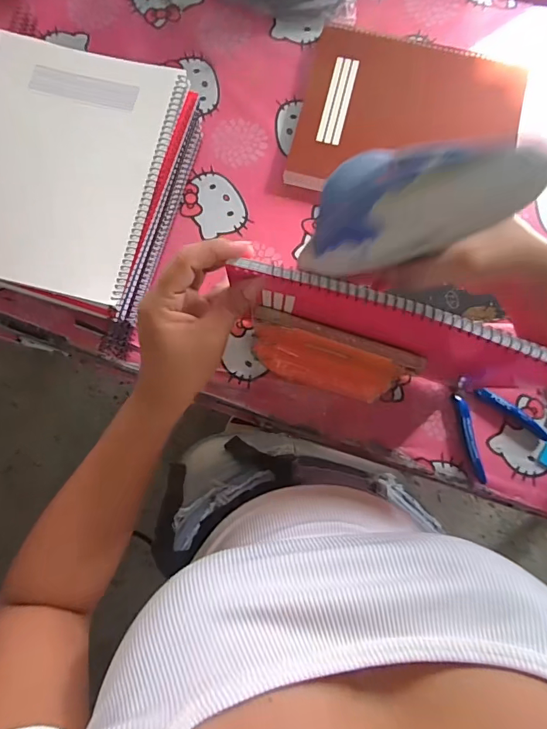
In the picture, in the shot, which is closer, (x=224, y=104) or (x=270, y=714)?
(x=270, y=714)

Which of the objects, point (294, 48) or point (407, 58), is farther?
point (294, 48)

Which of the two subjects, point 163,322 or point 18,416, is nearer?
point 163,322

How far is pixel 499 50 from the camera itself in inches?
20.79

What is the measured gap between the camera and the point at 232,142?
517mm

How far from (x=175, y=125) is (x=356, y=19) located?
30.2 cm

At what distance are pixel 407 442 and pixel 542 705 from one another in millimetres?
312

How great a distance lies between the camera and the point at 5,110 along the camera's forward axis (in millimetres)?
417

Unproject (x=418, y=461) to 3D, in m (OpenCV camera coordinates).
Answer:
(0.156, 0.103, 0.491)

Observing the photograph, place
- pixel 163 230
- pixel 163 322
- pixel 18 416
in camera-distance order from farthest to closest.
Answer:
pixel 18 416 > pixel 163 230 > pixel 163 322

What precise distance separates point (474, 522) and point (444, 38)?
4.099ft

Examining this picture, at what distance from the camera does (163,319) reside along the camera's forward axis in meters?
0.282

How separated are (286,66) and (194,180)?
18.8cm

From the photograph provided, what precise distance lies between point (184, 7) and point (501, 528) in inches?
57.61

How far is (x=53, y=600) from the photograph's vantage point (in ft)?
0.974

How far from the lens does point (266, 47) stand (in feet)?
1.744

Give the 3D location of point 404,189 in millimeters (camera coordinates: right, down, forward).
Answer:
(56, -76, 188)

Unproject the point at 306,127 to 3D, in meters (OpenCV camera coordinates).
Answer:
(0.037, -0.282, 0.507)

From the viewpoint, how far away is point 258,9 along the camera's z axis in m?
0.527

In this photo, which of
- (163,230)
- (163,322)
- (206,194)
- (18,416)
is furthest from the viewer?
(18,416)

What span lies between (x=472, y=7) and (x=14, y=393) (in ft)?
5.087

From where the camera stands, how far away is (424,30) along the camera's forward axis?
1.765ft

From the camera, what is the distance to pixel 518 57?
0.545 m
